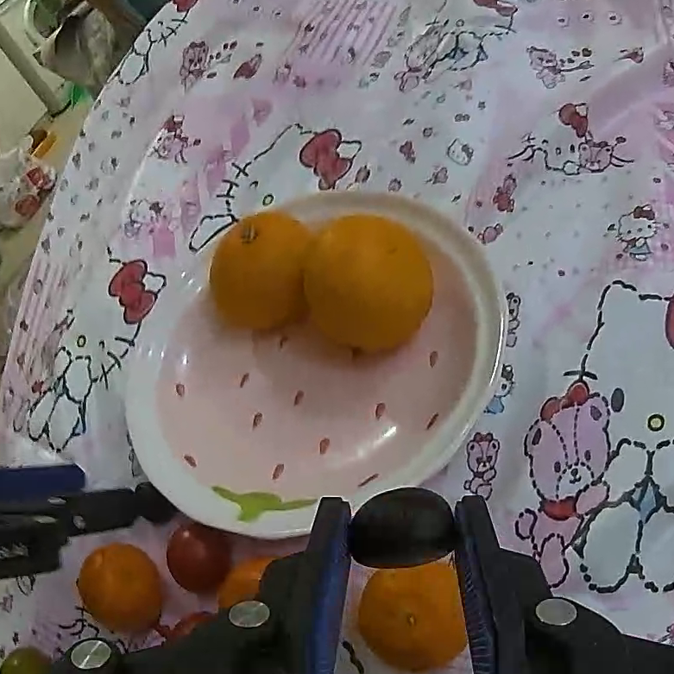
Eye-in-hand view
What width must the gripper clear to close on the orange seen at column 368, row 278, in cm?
~6.0 centimeters
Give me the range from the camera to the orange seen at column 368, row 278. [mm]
~232 millimeters
